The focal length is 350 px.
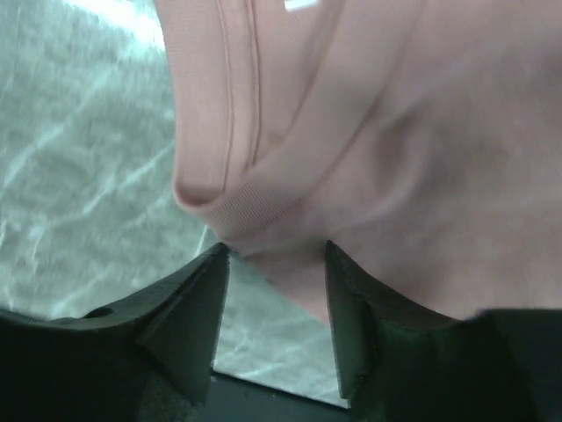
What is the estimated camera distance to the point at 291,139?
0.123 m

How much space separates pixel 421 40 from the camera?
107 mm

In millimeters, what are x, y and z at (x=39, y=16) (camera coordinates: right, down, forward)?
(-75, -58, 103)

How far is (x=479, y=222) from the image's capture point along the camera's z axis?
5.65 inches

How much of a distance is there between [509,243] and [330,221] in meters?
0.078

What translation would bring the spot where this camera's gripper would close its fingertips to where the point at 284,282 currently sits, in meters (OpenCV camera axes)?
(0.003, 0.016, 0.016)

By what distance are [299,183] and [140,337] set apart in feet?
0.270

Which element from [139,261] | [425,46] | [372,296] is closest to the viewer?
[372,296]

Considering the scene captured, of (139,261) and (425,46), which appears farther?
(139,261)

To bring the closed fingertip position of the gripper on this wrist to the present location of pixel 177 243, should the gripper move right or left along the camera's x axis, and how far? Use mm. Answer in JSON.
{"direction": "left", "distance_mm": 44}

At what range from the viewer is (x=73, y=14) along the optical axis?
103 mm

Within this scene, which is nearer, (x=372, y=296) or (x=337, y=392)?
(x=372, y=296)

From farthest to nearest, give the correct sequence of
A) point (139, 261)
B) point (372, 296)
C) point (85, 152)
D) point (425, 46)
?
point (139, 261), point (85, 152), point (425, 46), point (372, 296)

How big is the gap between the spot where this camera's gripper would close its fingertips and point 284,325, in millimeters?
56

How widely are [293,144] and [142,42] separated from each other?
5.8 centimetres

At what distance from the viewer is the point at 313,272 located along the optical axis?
6.39 inches

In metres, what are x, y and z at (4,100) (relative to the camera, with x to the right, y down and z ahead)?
(-0.098, -0.037, 0.118)

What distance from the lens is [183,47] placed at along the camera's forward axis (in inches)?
4.13

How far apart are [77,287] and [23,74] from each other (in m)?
0.103

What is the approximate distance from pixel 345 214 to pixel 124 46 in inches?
3.87

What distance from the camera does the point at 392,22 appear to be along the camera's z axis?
10.3 cm

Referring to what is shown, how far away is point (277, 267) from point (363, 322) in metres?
0.089

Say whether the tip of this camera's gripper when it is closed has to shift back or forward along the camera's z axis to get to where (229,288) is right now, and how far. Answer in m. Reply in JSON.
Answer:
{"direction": "forward", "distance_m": 0.020}

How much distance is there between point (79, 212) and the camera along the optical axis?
0.144 meters

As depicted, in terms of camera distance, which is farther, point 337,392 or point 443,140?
point 337,392

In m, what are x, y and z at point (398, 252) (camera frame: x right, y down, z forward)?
(0.049, 0.019, 0.154)

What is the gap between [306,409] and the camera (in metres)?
0.232
